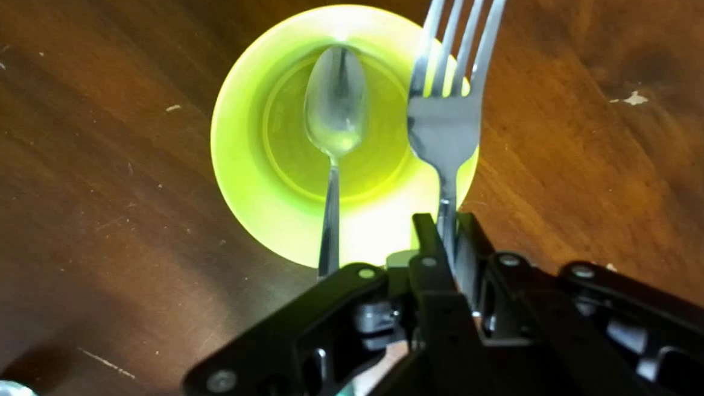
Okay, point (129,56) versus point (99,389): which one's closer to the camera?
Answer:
Point (129,56)
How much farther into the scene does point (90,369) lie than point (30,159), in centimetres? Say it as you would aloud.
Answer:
Four centimetres
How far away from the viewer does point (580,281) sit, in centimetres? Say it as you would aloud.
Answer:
Eleven centimetres
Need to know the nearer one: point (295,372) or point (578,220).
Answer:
Point (295,372)
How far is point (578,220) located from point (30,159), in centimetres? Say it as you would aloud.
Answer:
Thirty-one centimetres
